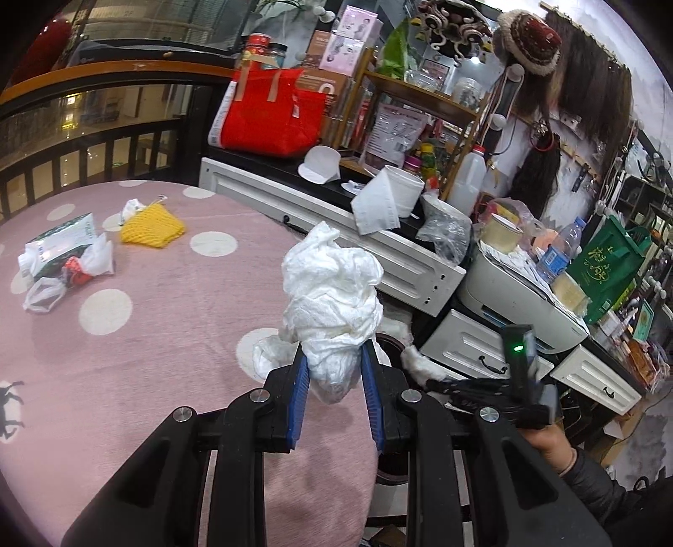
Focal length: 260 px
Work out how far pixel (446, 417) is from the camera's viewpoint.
roughly 2.6in
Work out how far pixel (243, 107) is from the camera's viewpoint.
roughly 22.3in
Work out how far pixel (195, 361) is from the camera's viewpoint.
roughly 7.9in
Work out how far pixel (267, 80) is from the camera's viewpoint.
roughly 20.2in
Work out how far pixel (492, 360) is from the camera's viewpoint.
roughly 24.7in
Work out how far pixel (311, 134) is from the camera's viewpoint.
roughly 26.5in
